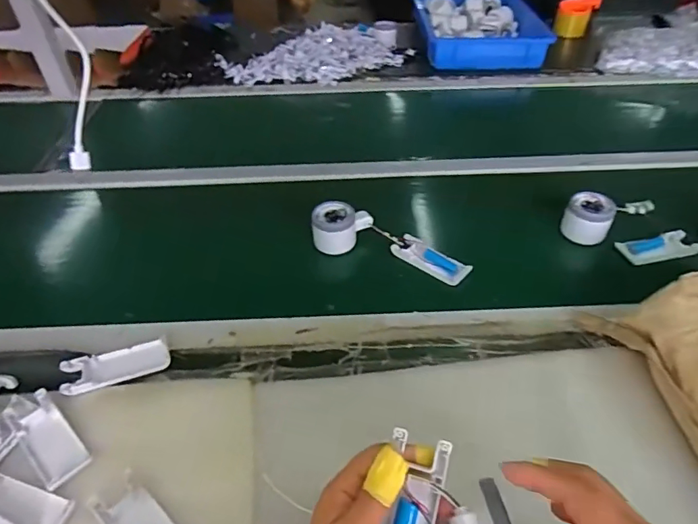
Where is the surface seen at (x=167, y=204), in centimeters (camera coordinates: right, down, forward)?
(-28.2, -8.9, 73.6)

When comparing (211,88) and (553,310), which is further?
(211,88)

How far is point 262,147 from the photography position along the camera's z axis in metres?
1.334

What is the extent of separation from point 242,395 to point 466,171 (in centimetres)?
61.1

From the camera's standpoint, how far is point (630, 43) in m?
1.070

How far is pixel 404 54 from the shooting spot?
116.9 cm

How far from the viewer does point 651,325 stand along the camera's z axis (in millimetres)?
456

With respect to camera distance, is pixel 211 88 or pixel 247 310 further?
pixel 211 88

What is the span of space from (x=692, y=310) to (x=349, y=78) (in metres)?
0.848

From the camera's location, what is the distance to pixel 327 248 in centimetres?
64.3

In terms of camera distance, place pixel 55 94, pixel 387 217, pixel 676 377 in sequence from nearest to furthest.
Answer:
pixel 676 377
pixel 387 217
pixel 55 94

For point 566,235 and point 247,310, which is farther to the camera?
point 247,310

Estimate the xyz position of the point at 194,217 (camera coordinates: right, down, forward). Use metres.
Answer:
(-0.251, -0.072, 0.768)

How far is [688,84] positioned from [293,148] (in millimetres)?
962

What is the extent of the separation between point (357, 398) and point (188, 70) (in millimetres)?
930

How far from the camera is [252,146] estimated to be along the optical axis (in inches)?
52.38

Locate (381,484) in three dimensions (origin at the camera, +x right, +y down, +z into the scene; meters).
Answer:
(0.020, 0.137, 0.292)

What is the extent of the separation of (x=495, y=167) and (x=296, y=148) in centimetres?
66.1

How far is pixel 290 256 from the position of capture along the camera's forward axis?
0.864 metres

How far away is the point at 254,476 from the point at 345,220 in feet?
1.093

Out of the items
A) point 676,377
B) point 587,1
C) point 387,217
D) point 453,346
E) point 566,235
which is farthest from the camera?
point 587,1

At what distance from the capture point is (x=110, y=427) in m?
0.442

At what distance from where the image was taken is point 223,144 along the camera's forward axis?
51.50 inches
